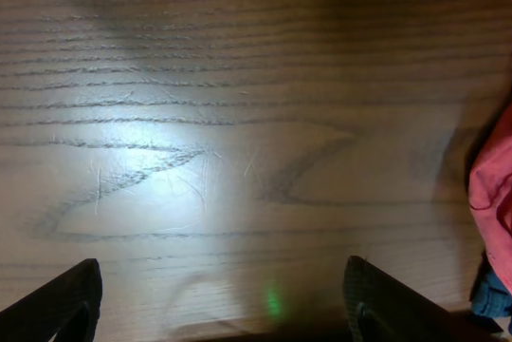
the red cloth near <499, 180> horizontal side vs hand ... right
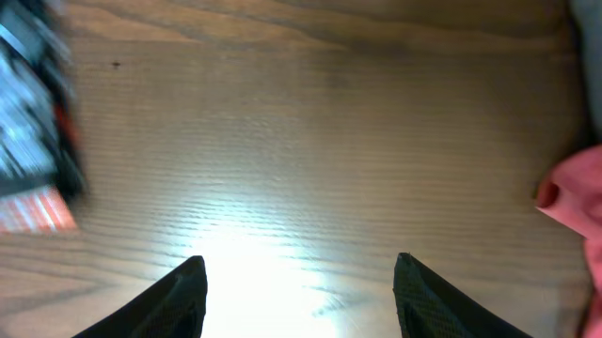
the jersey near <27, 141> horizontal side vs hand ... left
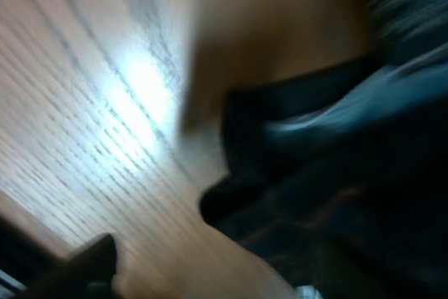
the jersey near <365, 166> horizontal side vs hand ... right
